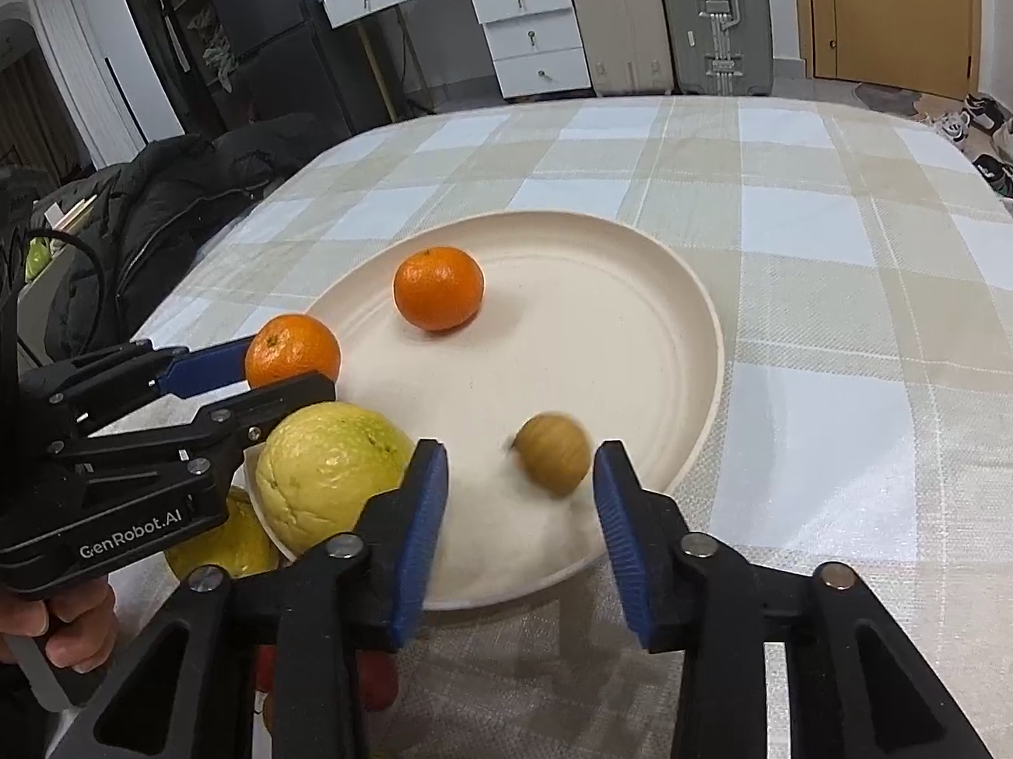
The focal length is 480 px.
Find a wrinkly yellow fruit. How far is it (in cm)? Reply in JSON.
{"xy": [551, 445], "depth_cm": 15.4}
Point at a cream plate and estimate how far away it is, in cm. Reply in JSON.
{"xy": [594, 323], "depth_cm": 21.1}
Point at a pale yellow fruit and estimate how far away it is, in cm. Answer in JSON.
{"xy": [331, 456], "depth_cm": 13.2}
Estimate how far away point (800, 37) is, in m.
1.850
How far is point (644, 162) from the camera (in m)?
0.321
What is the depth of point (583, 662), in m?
0.119
